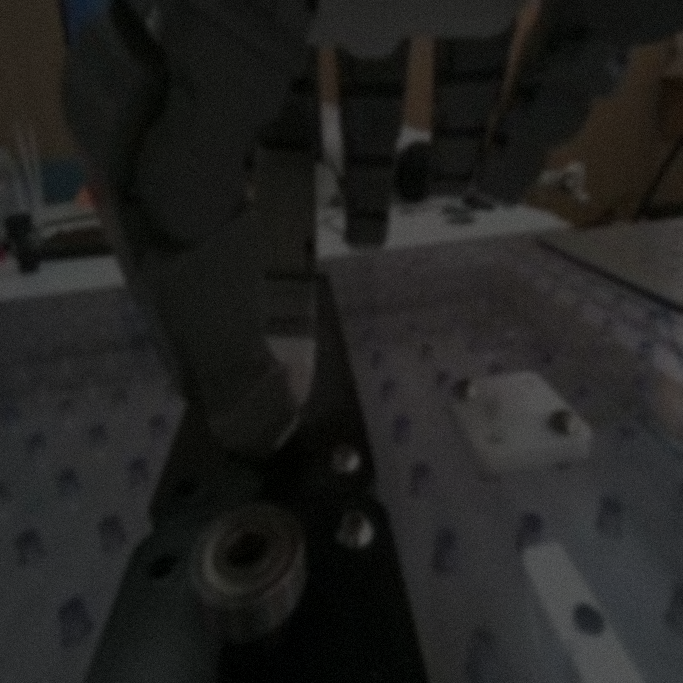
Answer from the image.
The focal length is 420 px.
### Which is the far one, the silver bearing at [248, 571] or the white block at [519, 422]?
the white block

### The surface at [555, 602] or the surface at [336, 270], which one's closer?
the surface at [555, 602]

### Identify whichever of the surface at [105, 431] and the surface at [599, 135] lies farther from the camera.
the surface at [599, 135]

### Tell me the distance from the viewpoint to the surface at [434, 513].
~125 millimeters

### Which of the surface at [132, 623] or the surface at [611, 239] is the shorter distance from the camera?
the surface at [132, 623]

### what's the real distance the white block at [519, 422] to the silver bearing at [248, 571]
~101 millimeters

